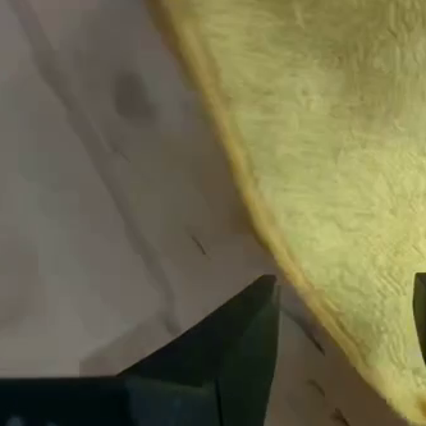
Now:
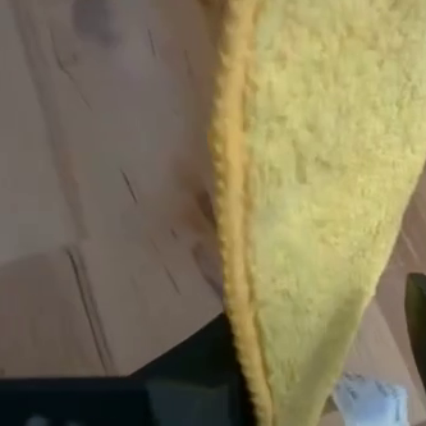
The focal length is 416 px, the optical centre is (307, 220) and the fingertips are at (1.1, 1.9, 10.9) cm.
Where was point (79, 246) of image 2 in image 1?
[172, 311]
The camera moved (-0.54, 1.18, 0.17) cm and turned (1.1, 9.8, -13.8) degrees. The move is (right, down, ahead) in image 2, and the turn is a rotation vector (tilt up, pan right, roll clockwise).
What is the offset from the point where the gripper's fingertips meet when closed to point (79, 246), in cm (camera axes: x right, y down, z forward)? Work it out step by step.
Match in image 1: (172, 311)
Lens distortion: small
Without the rotation = (172, 311) rotated by (-1.1, -9.8, 13.8) degrees = (67, 280)
Shift in y = 280 - 246 = 34 px
Pixels from centre = 280 - 220 = 60 px
Depth = (focal length * move down - pixels from centre * move ahead) / shift = (416 * 1.18 - 60 * 0.17) / 34 = (490.88 - 10.2) / 34 = 480.68 / 34 = 14.1 cm
Right of the camera = (x - centre x) * depth / focal length = (79 - 307) * 14.1 / 416 = -7.7 cm
Down from the camera = (y - centre y) * depth / focal length = (246 - 220) * 14.1 / 416 = 0.9 cm
Offset = (right, down, depth) - fingertips = (-7.7, 0.9, 14.1) - (1.1, 1.9, 10.9) = (-8.8, -1.0, 3.2) cm
Between the fingers? no
